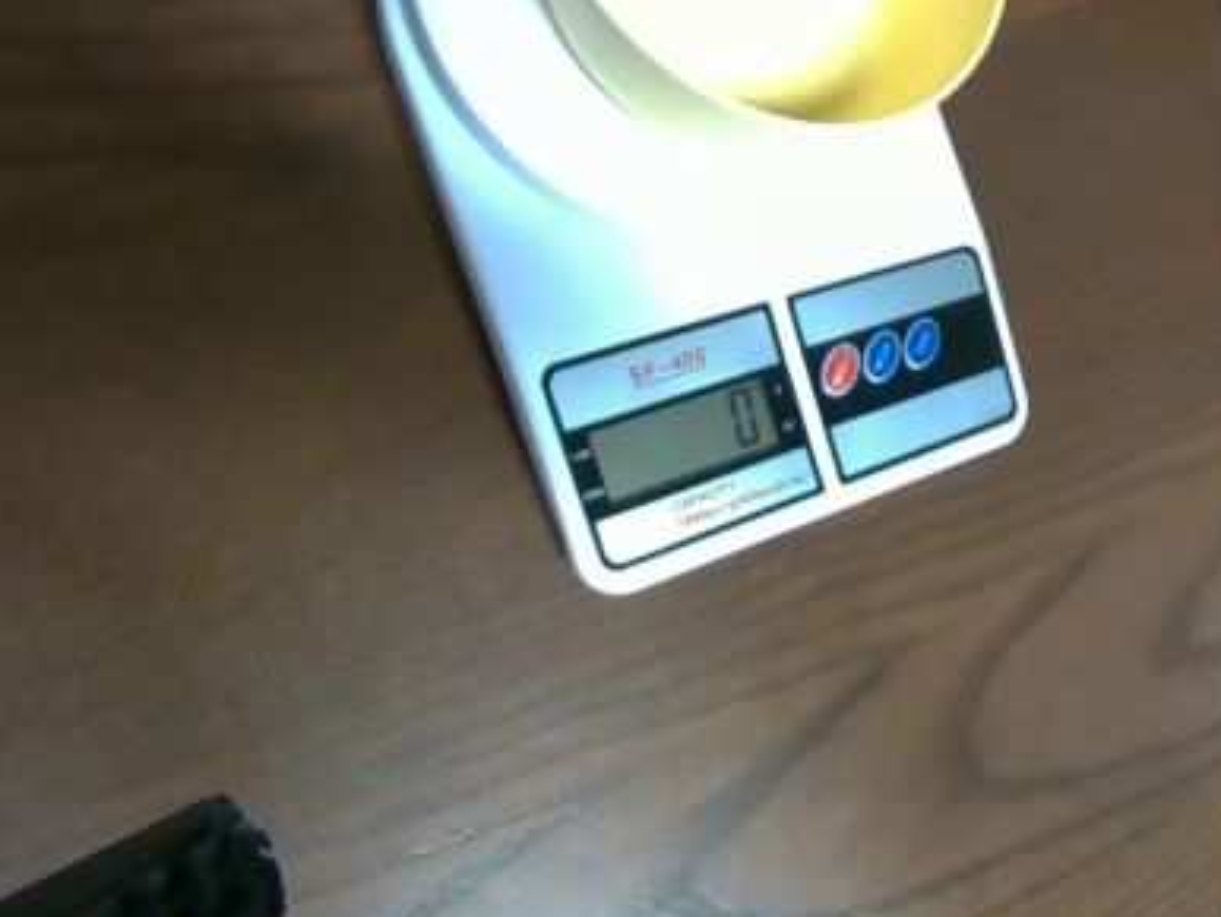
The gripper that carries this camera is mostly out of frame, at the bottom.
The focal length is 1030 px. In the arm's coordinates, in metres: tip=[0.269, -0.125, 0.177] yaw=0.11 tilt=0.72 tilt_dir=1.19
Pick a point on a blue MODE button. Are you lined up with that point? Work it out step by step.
Blue MODE button: at (922, 339)
Spot straight below the gripper: (482, 748)
Offset right in the picture: about 0.118 m
Offset up in the picture: about 0.119 m
Picture right, in the arm's axes = (cos(yaw), sin(yaw)) = (cos(0.11), sin(0.11)) = (0.994, 0.110)
Picture up, in the arm's axes = (-sin(yaw), cos(yaw)) = (-0.110, 0.994)
Move = offset right * picture right + offset up * picture up = 0.118 * (0.994, 0.110) + 0.119 * (-0.110, 0.994) = (0.104, 0.131) m
New position = tip + move = (0.269, -0.125) + (0.104, 0.131) = (0.373, 0.006) m
Length of the move = sqrt(0.104^2 + 0.131^2) = 0.167 m
Lined up (within 0.02 m)? 0.167 >= 0.02, so no
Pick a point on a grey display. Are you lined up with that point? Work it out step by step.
Grey display: at (697, 434)
Spot straight below the gripper: (482, 748)
Offset right in the picture: about 0.049 m
Offset up in the picture: about 0.083 m
Picture right, in the arm's axes = (cos(yaw), sin(yaw)) = (cos(0.11), sin(0.11)) = (0.994, 0.110)
Picture up, in the arm's axes = (-sin(yaw), cos(yaw)) = (-0.110, 0.994)
Move = offset right * picture right + offset up * picture up = 0.049 * (0.994, 0.110) + 0.083 * (-0.110, 0.994) = (0.040, 0.088) m
New position = tip + move = (0.269, -0.125) + (0.040, 0.088) = (0.309, -0.037) m
Length of the move = sqrt(0.040^2 + 0.088^2) = 0.097 m
Lined up (within 0.02 m)? 0.097 >= 0.02, so no
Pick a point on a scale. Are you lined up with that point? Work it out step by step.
Scale: at (738, 295)
Spot straight below the gripper: (482, 748)
Offset right in the picture: about 0.058 m
Offset up in the picture: about 0.122 m
Picture right, in the arm's axes = (cos(yaw), sin(yaw)) = (cos(0.11), sin(0.11)) = (0.994, 0.110)
Picture up, in the arm's axes = (-sin(yaw), cos(yaw)) = (-0.110, 0.994)
Move = offset right * picture right + offset up * picture up = 0.058 * (0.994, 0.110) + 0.122 * (-0.110, 0.994) = (0.044, 0.128) m
New position = tip + move = (0.269, -0.125) + (0.044, 0.128) = (0.313, 0.003) m
Length of the move = sqrt(0.044^2 + 0.128^2) = 0.135 m
Lined up (within 0.02 m)? 0.135 >= 0.02, so no
